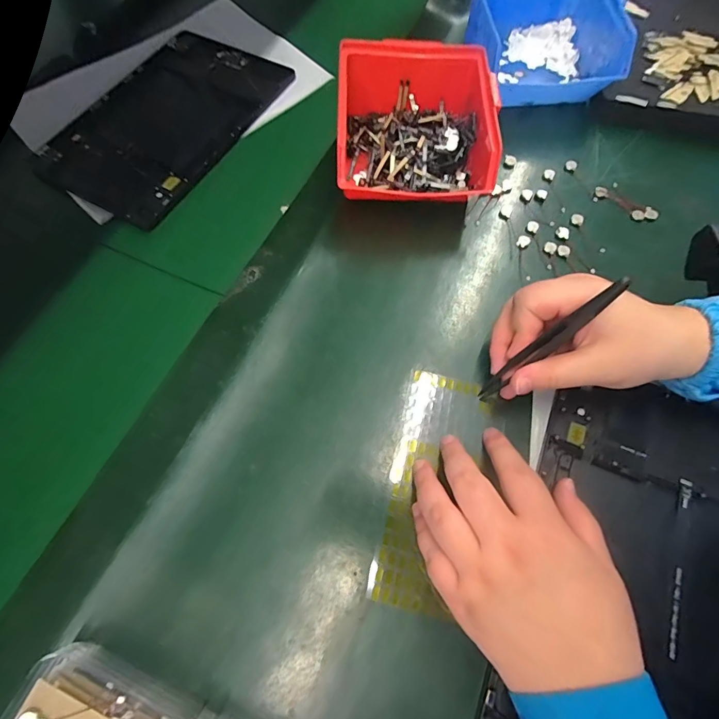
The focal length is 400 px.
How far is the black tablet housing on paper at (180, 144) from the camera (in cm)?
40.0
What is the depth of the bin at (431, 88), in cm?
33.8
